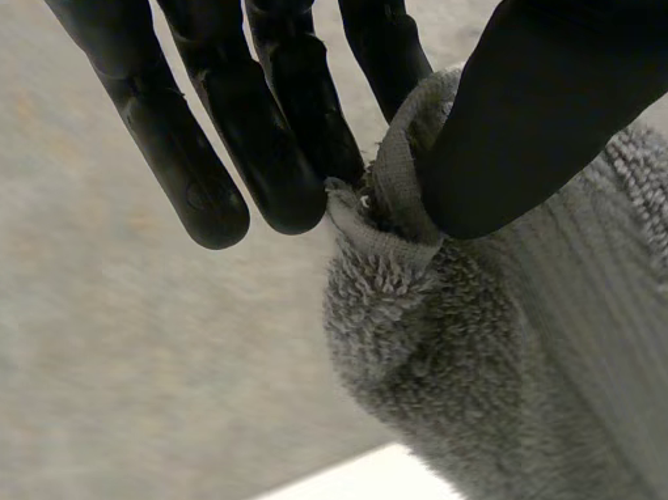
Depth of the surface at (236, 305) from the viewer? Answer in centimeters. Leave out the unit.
72.1
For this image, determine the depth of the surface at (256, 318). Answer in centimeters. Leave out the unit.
72.6
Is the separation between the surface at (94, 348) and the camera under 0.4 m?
No.
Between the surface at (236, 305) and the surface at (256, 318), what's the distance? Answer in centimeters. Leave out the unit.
3.3
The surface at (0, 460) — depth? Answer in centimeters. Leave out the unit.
66.0
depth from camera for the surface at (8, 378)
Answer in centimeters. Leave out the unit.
66.3
